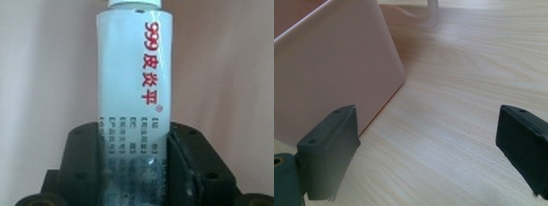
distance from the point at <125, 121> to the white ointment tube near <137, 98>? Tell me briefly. I get 0.7 centimetres.
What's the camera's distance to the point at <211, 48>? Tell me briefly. Around 17.2 centimetres.
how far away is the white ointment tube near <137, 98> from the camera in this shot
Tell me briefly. 9.8 centimetres, roughly.
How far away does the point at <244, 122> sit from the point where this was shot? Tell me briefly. The depth is 13.3 centimetres.
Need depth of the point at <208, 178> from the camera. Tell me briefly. The camera is 7.9 centimetres from the point at <208, 178>.
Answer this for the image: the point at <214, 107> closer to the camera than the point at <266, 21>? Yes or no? No
